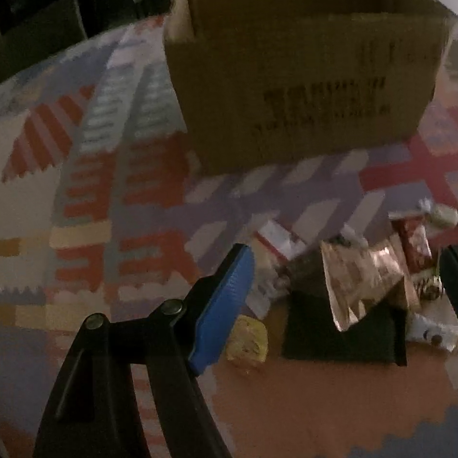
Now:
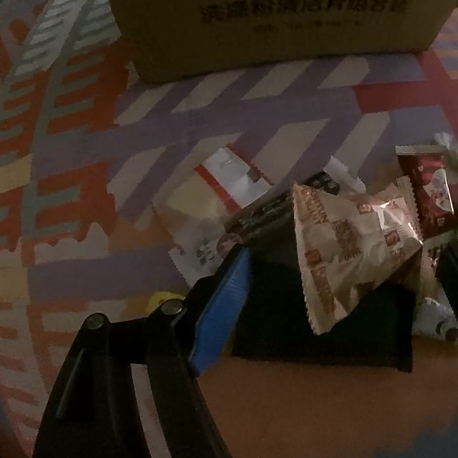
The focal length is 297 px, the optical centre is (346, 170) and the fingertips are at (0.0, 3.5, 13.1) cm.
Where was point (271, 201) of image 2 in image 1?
[307, 254]
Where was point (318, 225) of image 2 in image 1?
[337, 264]
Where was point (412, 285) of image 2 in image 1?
[402, 305]
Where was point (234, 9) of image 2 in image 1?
[271, 127]
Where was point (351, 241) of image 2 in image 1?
[357, 273]
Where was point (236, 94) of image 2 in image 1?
[275, 182]
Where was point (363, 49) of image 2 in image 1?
[362, 143]
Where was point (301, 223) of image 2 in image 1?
[326, 264]
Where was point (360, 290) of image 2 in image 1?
[365, 303]
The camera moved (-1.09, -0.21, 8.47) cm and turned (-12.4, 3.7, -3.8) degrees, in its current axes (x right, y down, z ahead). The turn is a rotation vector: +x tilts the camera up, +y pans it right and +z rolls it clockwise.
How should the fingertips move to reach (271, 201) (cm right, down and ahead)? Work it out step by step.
Same point in image 1: (307, 254)
Lens distortion: too large to triangulate
Estimated depth ~ 15.3 cm
Right of the camera = (x - centre x) * depth / focal length = (271 - 346) * 15.3 / 297 = -3.9 cm
Down from the camera = (y - centre y) * depth / focal length = (201 - 170) * 15.3 / 297 = 1.6 cm
Offset = (right, down, depth) - fingertips = (-3.9, 1.6, 15.3) - (0.0, 3.5, 13.1) = (-3.9, -1.9, 2.2) cm
Would closing now pinch that exact spot? no
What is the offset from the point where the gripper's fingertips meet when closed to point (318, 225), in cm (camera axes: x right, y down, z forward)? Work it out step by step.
Same point in image 1: (337, 264)
Lens distortion: too large to triangulate
Estimated depth ~ 12.1 cm
Right of the camera = (x - centre x) * depth / focal length = (318 - 346) * 12.1 / 297 = -1.1 cm
Down from the camera = (y - centre y) * depth / focal length = (225 - 170) * 12.1 / 297 = 2.2 cm
Offset = (right, down, depth) - fingertips = (-1.1, 2.2, 12.1) - (0.0, 3.5, 13.1) = (-1.1, -1.3, -1.0) cm
Would closing now pinch that exact spot? maybe
